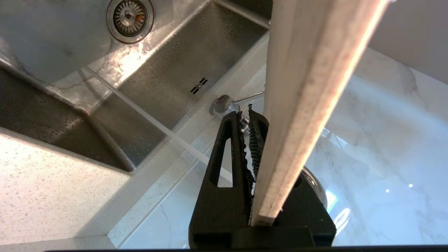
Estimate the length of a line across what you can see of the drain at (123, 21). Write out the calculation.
Actual span ≈ 10.9 cm
Endpoints: (107, 21), (153, 21)
Span in pixels = 153 - 107 = 46 px
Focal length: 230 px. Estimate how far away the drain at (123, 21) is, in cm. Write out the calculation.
Distance = focal length * actual span / span in pixels = 230 * 10.9 / 46 = 54.5 cm
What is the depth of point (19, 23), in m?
0.370
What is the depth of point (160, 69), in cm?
58.1
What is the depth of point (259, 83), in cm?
63.9
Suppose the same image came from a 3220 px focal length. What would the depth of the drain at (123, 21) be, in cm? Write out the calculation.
Distance = focal length * actual span / span in pixels = 3220 * 10.9 / 46 = 763.0 cm
